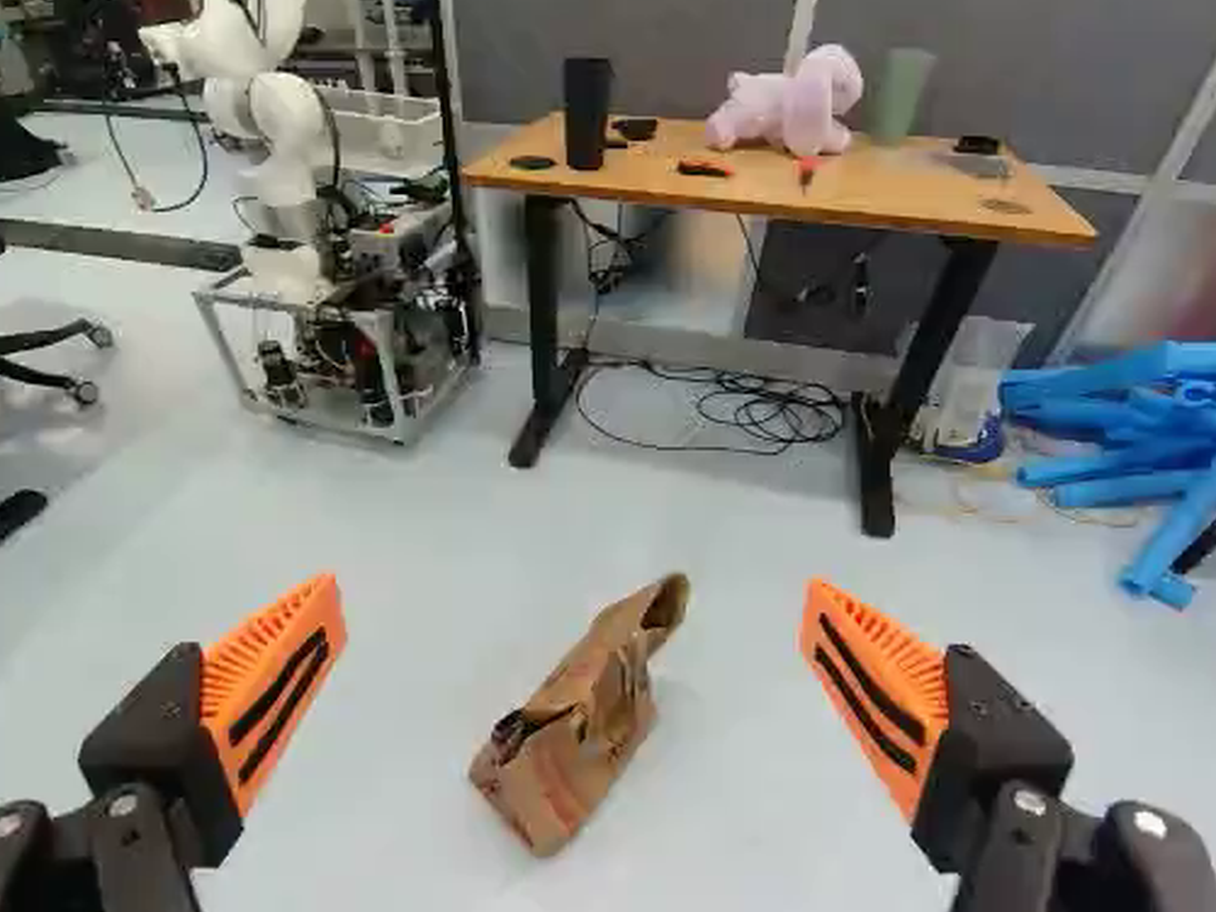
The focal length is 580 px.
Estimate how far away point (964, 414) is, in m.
1.372
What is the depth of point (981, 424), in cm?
137.4
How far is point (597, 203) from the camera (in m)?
1.465
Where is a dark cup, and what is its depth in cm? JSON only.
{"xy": [582, 115], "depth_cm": 95.6}
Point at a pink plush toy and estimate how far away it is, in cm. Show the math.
Location: (796, 105)
Endpoints: (723, 100), (859, 100)
Span in pixels = 859 - 723 = 136 px
Physical span ≈ 26.0 cm
Distance = focal length · physical span / span in pixels = 580 · 26.0 / 136 = 110.9 cm
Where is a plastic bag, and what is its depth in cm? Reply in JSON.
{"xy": [961, 400], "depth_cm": 136.1}
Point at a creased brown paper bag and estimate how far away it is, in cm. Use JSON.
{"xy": [587, 716], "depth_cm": 75.0}
